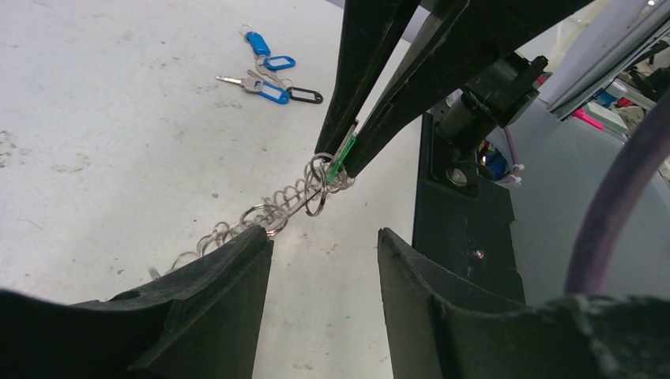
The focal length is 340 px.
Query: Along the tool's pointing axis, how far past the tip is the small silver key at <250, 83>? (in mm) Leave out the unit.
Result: 269
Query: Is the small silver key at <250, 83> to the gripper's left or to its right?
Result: left
